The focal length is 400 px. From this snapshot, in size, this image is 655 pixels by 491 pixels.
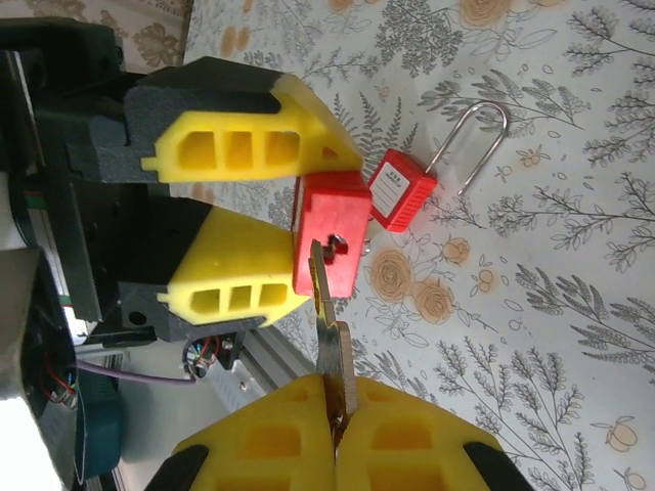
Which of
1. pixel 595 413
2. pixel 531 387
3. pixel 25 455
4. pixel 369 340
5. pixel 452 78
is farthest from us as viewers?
pixel 369 340

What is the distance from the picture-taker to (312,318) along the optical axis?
364mm

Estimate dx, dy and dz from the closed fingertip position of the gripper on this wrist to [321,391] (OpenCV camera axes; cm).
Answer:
(-0.3, -0.5, -1.0)

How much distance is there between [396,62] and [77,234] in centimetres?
26.1

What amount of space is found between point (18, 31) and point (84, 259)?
59mm

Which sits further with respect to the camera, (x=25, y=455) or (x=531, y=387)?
(x=531, y=387)

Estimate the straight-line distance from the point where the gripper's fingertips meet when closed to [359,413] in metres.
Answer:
0.022

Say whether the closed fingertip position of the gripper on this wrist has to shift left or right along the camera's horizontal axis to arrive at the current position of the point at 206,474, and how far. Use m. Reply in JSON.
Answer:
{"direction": "left", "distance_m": 0.019}

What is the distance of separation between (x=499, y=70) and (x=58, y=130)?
234mm

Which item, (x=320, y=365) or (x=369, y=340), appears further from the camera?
(x=369, y=340)

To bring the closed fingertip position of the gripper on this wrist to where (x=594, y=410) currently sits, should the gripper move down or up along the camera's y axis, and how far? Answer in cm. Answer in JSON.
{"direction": "down", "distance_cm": 4.8}

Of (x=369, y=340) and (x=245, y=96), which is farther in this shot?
(x=369, y=340)

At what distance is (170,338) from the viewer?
5.40 inches

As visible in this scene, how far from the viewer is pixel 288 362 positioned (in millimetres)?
392

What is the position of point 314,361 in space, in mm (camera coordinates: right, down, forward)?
(-14, 106, 363)

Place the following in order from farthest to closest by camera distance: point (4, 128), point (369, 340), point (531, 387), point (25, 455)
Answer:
point (369, 340), point (531, 387), point (4, 128), point (25, 455)

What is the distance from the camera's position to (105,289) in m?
0.126

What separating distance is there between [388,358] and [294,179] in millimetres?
192

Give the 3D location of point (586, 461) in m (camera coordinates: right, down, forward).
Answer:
(0.130, 0.110, 0.200)

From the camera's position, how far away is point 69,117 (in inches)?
3.76

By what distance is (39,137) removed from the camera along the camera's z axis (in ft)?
0.320

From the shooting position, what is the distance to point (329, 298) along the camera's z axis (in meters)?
0.095

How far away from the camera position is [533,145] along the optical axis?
0.734 feet

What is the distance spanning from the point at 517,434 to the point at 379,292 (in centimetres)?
12.9

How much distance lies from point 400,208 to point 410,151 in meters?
0.048

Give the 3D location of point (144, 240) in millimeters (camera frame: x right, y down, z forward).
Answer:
(-69, -2, 147)

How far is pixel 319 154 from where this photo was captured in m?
0.121
